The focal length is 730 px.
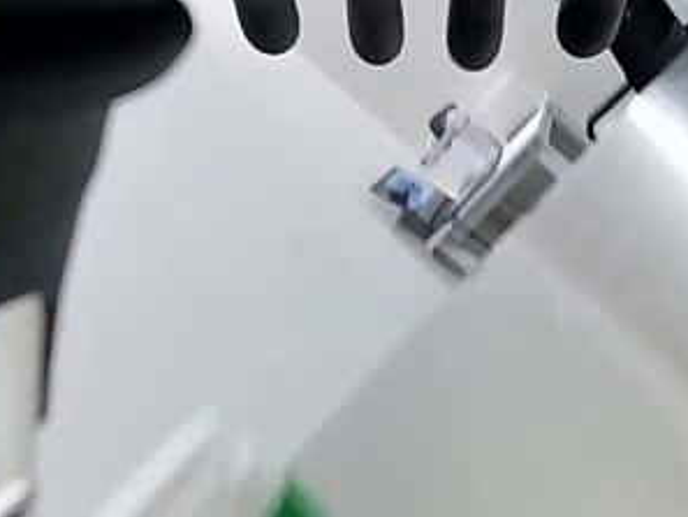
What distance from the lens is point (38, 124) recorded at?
5.5cm

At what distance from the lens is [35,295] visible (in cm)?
6.3

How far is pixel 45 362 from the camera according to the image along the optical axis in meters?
0.07

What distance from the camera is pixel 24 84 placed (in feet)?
0.17

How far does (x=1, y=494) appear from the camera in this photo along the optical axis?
70mm

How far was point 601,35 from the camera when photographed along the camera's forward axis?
7.34 inches

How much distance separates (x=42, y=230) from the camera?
0.198 ft
